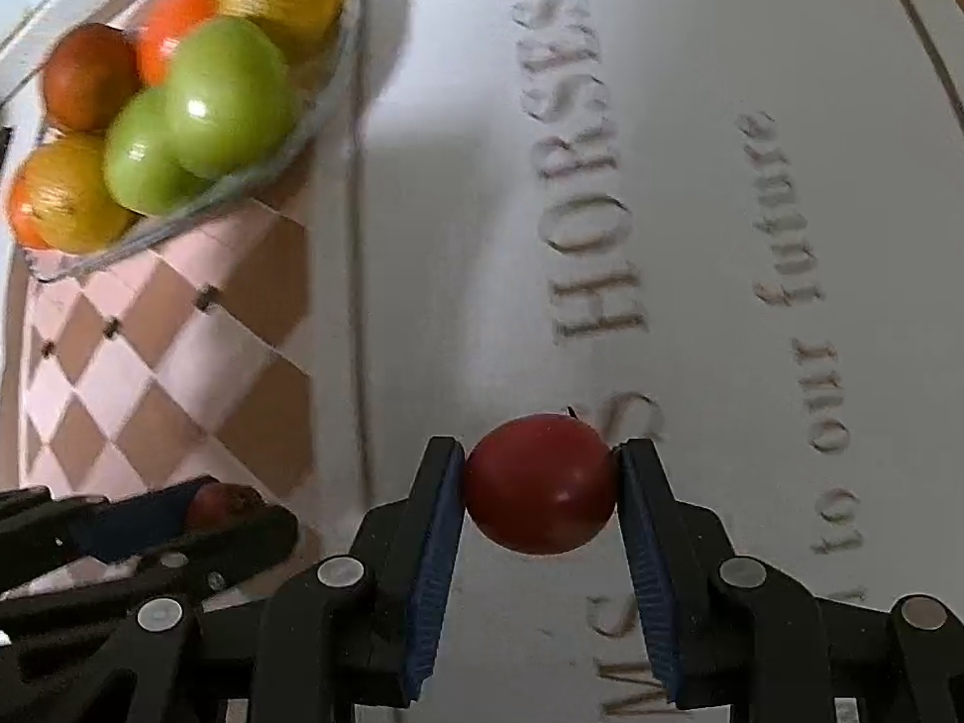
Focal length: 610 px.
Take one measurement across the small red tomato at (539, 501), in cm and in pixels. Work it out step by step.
True span ≈ 2.7 cm
Edges: (539, 414), (539, 555)
Apparent span = 555 − 414 = 141 px
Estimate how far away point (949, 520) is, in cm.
14.3
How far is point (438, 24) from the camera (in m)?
0.243
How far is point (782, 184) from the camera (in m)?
0.183
